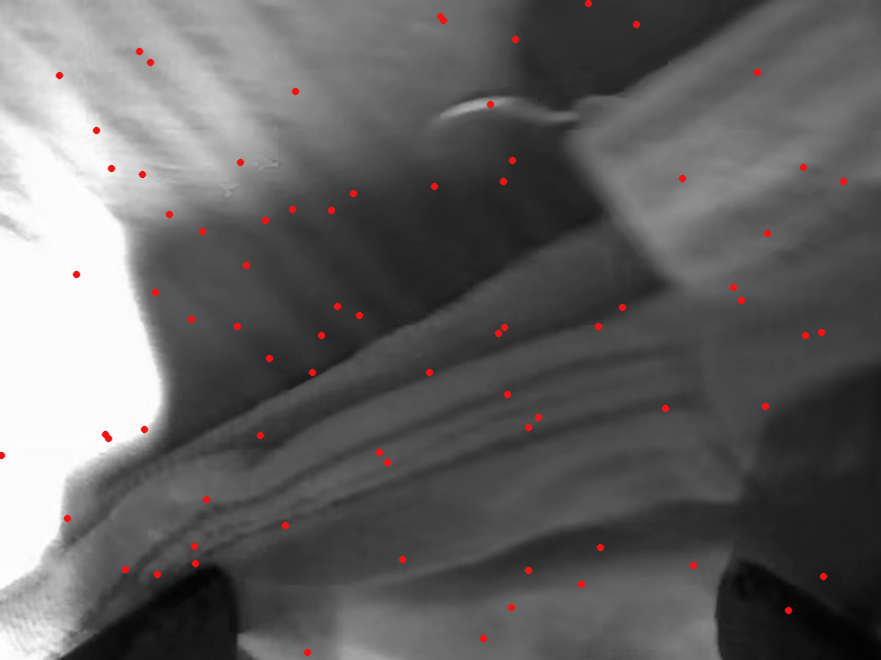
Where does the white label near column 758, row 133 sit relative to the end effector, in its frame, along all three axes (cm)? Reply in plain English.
The move that takes the tool tip to the white label near column 758, row 133, in its own frame, is 3.4cm right, 6.3cm up and 1.2cm forward.
